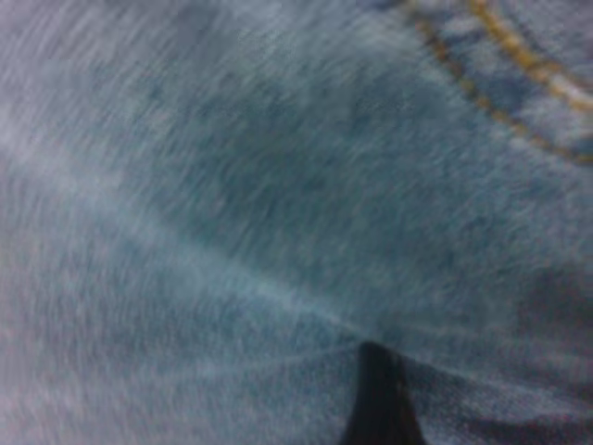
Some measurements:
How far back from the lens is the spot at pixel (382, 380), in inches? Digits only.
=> 4.1
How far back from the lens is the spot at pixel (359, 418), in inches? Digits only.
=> 3.6
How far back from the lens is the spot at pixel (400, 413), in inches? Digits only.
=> 3.7
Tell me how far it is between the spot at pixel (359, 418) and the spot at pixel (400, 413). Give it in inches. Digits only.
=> 0.3
